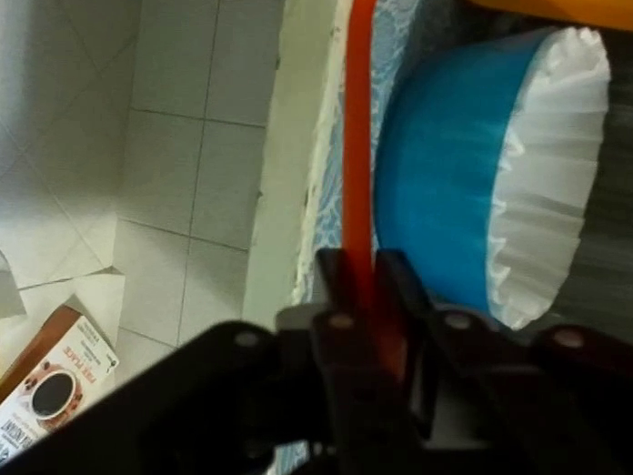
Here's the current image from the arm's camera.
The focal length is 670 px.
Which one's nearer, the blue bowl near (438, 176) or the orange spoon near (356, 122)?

the orange spoon

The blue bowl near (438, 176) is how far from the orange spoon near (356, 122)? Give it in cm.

7.5 centimeters

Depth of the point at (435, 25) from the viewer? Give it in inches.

11.1 inches

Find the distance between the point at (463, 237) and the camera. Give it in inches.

9.3 inches

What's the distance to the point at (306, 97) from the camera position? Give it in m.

0.216 meters

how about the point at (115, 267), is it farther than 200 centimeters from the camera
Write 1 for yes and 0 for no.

0

